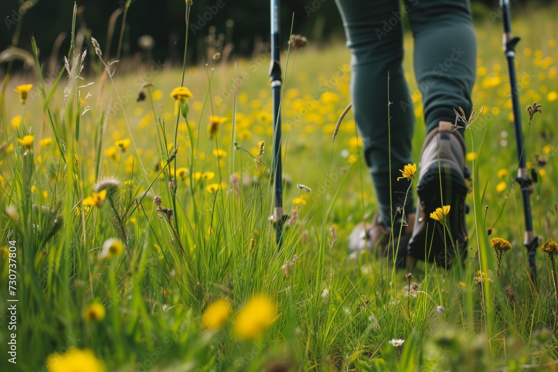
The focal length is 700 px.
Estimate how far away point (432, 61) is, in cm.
130.4
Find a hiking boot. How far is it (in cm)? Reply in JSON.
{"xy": [439, 194], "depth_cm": 120.9}
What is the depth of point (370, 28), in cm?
136.6
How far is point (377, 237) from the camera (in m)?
1.55
